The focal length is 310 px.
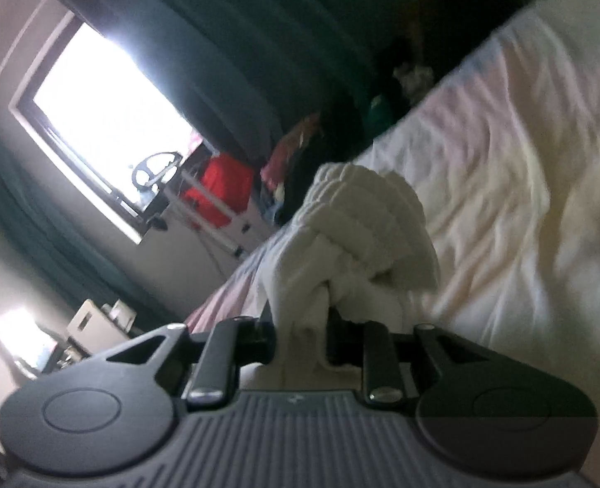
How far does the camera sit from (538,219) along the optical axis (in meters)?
0.25

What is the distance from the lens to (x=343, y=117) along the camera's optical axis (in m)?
1.17

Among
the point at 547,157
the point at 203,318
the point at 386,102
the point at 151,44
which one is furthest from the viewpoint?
the point at 151,44

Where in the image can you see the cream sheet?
(520, 163)

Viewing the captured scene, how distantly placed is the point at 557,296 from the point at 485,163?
249 mm

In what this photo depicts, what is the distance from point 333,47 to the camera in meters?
1.40

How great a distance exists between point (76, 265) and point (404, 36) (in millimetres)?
2482

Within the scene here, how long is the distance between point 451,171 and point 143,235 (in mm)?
1859

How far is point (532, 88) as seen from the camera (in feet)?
1.17

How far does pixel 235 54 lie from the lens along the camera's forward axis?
53.19 inches

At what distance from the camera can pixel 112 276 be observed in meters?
1.80

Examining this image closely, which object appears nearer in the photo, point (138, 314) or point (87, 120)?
point (87, 120)

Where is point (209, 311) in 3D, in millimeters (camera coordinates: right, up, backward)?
(-213, -160, -691)

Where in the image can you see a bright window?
(106, 113)

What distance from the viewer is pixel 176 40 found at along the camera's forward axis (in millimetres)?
1265

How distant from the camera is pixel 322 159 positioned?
3.675ft

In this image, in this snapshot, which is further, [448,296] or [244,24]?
[244,24]

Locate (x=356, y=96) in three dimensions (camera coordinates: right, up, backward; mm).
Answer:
(248, 645, -1226)

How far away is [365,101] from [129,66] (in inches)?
54.77
